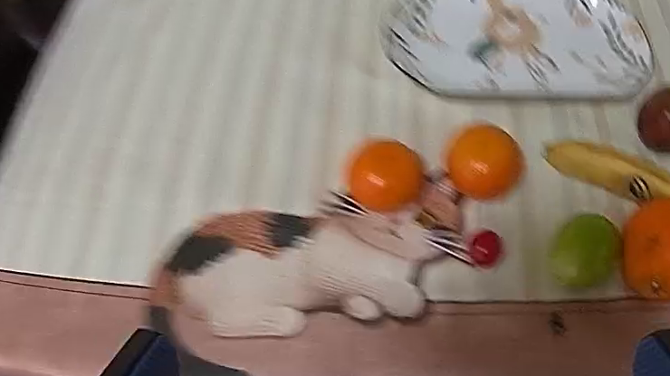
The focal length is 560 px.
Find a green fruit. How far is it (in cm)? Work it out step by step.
Position in the image: (588, 244)
Opposite edges: (584, 214), (584, 287)
Apparent size = 287 − 214 = 73 px
Actual size ≈ 5.8 cm
Distance = focal length × actual size / apparent size = 560 × 5.8 / 73 = 44.5 cm
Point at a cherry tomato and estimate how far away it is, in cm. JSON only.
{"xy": [487, 249], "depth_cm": 44.8}
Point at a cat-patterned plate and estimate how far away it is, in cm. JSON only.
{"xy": [462, 36], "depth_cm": 57.0}
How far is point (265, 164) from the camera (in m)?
0.504
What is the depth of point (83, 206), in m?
0.481
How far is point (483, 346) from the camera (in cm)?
42.0
